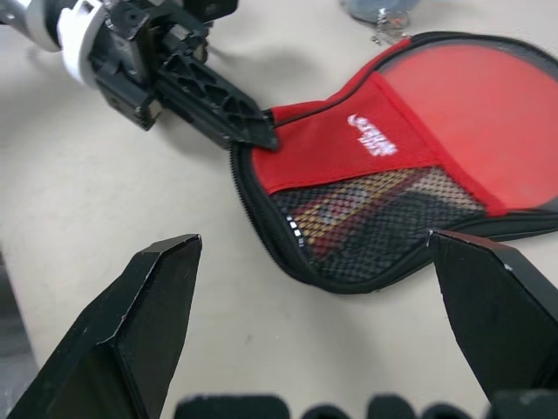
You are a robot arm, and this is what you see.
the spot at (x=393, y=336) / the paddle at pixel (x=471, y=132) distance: 140 mm
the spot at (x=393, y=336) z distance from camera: 159 mm
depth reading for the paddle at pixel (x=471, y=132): 215 mm
